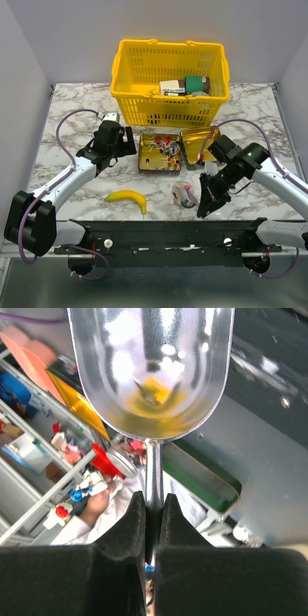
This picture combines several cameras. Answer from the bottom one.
The metal scoop at column 151, row 365 is at a depth of 11.2 centimeters.
In this image, the depth of the spot at column 256, row 487 is roughly 44.4 centimeters.
From the lens, the spot at column 267, row 513 is about 49.0 centimeters away.
The distance between the lens and the spot at column 248, row 429 is 33.7 centimeters.
